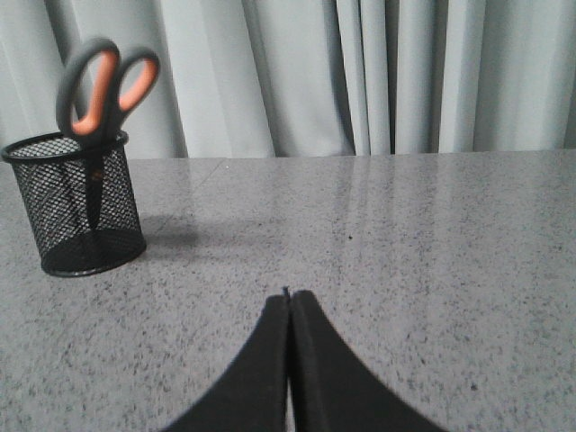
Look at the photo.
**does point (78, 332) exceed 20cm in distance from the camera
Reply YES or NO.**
YES

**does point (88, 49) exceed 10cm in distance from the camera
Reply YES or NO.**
YES

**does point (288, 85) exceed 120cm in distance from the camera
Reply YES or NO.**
NO

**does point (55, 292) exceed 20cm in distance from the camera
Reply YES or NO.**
YES

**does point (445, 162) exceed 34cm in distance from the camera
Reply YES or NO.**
YES

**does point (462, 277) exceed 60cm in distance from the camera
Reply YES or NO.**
NO

